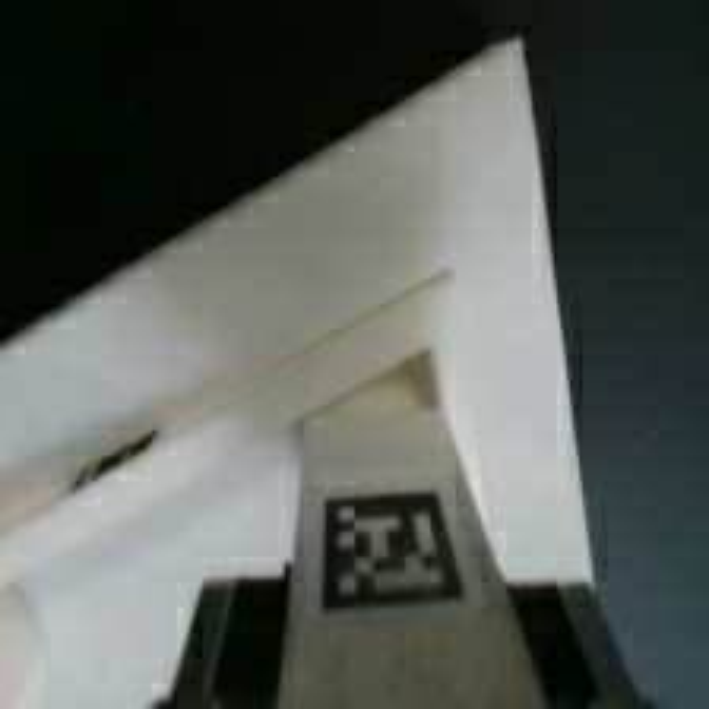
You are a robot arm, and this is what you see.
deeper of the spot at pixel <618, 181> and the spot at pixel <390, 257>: the spot at pixel <618, 181>
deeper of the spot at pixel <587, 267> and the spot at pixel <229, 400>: the spot at pixel <587, 267>
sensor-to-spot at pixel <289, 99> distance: 13 cm
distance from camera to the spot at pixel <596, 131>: 13 cm
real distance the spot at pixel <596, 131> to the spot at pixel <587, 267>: 2 cm
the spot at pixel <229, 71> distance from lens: 13 cm
